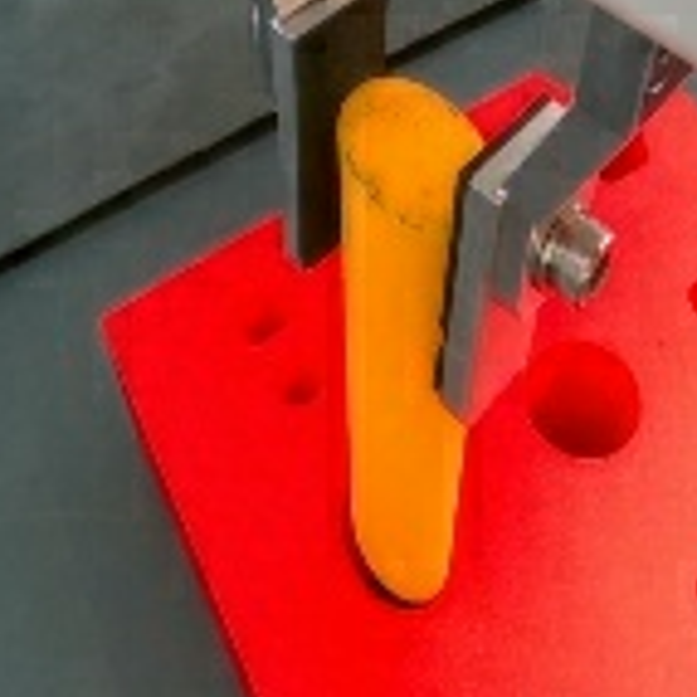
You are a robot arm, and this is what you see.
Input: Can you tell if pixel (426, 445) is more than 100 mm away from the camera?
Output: Yes.
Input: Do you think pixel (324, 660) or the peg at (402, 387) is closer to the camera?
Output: The peg at (402, 387).
